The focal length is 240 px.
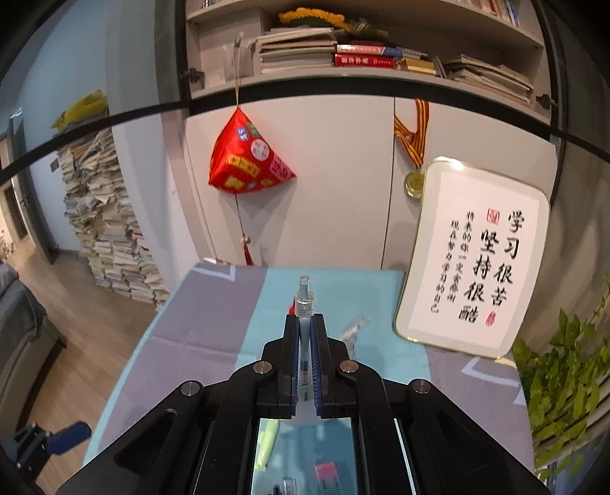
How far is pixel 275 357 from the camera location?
0.085 m

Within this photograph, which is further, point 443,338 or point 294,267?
point 294,267

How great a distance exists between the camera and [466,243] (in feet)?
0.776

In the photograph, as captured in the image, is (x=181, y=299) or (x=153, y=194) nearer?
(x=181, y=299)

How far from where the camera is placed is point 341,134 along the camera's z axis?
1.505 ft

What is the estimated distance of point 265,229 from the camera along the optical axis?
0.645m

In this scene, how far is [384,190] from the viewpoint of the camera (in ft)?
1.701

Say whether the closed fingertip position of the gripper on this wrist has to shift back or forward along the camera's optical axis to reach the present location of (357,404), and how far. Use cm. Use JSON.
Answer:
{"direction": "back", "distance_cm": 6.8}

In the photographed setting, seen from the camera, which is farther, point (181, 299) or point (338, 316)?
point (181, 299)

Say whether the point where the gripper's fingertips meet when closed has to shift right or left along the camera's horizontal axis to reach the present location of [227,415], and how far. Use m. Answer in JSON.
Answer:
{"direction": "left", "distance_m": 0.022}

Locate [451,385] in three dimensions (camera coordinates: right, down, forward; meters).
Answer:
(0.187, 0.158, 0.222)

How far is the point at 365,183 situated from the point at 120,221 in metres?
0.985

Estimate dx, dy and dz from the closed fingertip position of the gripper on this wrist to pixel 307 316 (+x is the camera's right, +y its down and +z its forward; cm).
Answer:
(0.1, -0.8, -1.3)

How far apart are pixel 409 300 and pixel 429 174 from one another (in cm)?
16.3

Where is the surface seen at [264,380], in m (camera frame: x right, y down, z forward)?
(-0.013, 0.040, 0.071)

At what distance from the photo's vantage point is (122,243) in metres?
0.871

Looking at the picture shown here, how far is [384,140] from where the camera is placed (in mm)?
447

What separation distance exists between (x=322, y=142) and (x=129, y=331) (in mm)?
1214

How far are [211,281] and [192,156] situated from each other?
0.368 meters

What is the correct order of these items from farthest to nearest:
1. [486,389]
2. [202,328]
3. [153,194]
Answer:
[153,194] > [202,328] > [486,389]

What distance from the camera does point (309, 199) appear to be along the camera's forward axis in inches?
22.45

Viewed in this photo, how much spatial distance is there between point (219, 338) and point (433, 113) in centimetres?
59.9

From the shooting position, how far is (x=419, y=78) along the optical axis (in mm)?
350

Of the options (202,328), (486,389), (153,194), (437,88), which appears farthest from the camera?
(153,194)

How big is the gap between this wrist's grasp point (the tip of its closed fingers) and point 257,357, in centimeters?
19.3

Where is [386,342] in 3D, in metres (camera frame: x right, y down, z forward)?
(0.113, 0.112, 0.294)

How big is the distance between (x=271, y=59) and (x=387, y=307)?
60.9 centimetres
